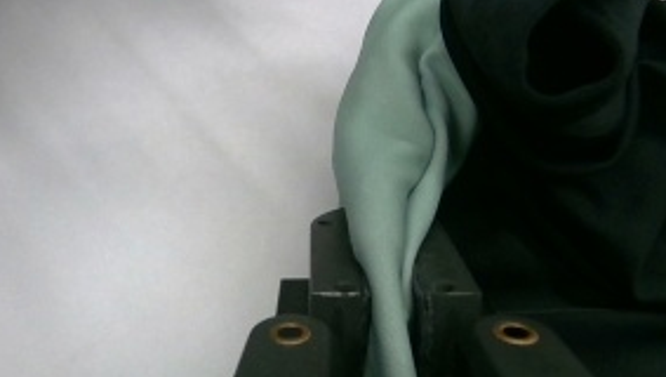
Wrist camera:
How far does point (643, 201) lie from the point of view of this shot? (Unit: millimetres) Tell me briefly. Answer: From where the picture was taken, point (643, 201) is about 126 mm away.
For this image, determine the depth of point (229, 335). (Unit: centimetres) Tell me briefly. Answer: In this image, the depth of point (229, 335) is roughly 13.5 cm.
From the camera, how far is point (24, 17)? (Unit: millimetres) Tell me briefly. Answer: The z-distance from the camera to point (24, 17) is 183 mm.
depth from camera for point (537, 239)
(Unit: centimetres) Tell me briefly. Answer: In this image, the depth of point (537, 239) is roughly 13.8 cm.
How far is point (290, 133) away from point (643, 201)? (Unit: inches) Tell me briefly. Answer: A straight line from point (290, 133) to point (643, 201) would be 4.2 in long.
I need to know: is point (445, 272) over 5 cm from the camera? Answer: Yes
